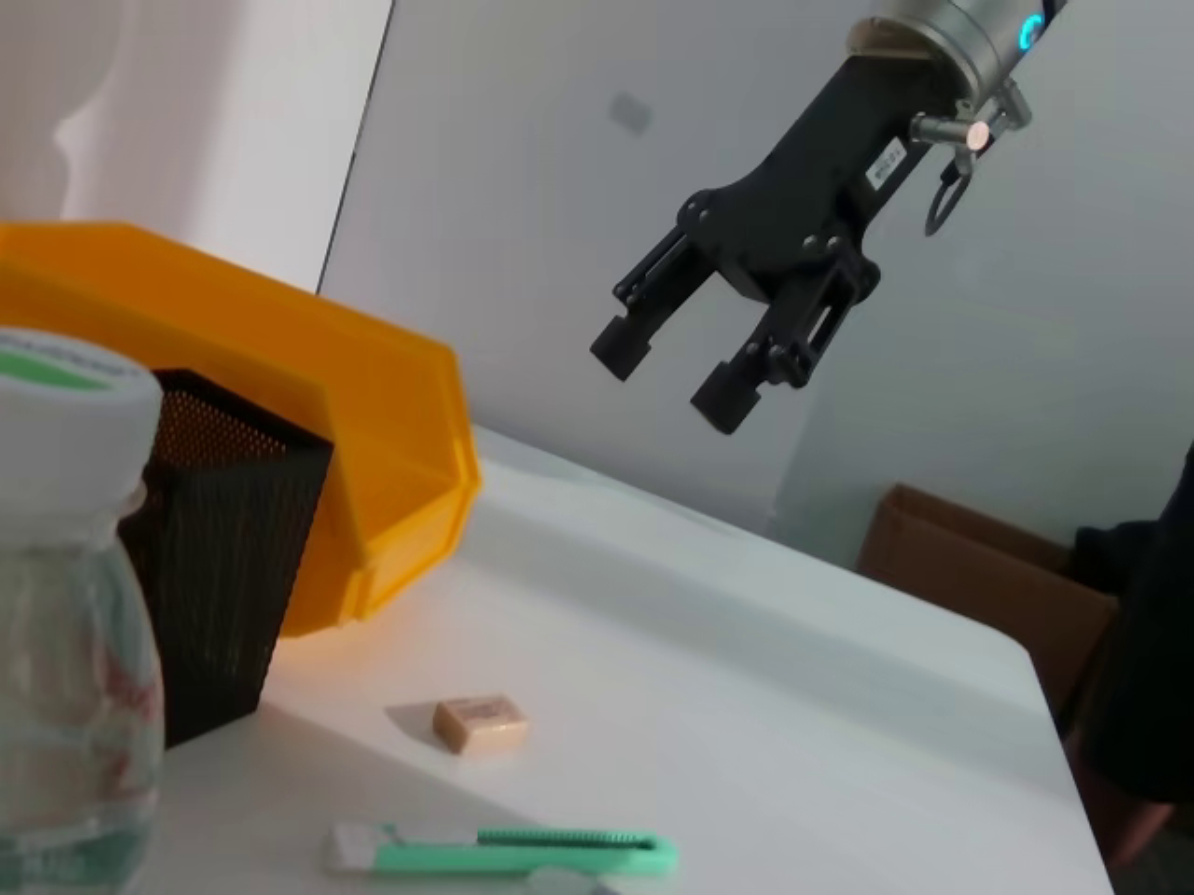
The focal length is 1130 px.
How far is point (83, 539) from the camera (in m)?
0.165
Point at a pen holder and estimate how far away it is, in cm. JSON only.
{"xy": [213, 539], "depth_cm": 35.3}
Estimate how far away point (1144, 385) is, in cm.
269.7
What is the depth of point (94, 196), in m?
0.630
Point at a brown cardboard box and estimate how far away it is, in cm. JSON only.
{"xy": [946, 554], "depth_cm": 248.2}
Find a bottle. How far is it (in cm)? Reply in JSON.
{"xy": [81, 679], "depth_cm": 17.1}
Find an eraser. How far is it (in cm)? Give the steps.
Pixel: (487, 726)
Edges: (433, 730), (526, 722)
Span in the image = sqrt((526 - 433)^2 + (730 - 722)^2) = 93 px
Actual span ≈ 3.6 cm
Distance from the camera = focal length * actual span / span in the image = 1130 * 3.6 / 93 = 43.7 cm
